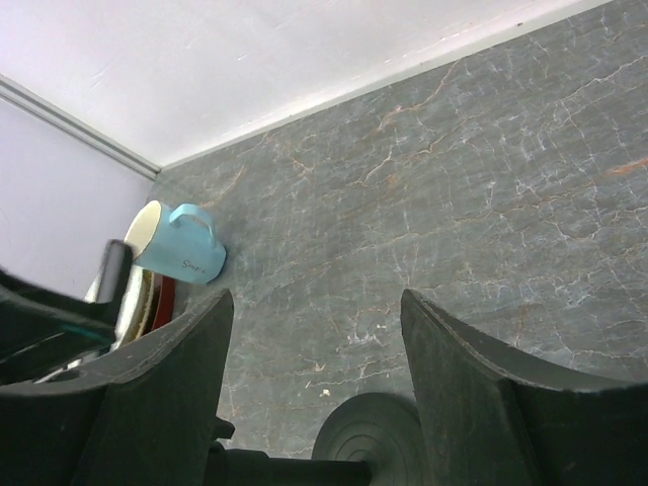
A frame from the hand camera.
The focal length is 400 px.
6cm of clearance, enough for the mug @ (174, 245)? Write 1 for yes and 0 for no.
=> 0
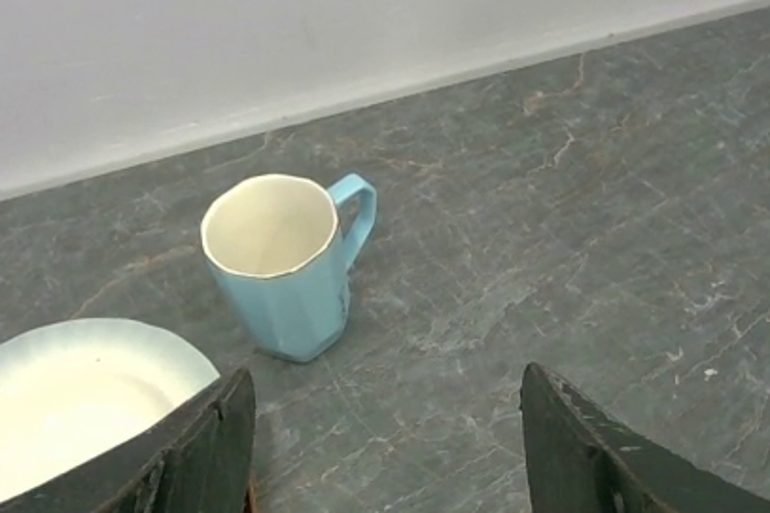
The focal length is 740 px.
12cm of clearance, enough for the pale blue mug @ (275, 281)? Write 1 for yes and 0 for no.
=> 1
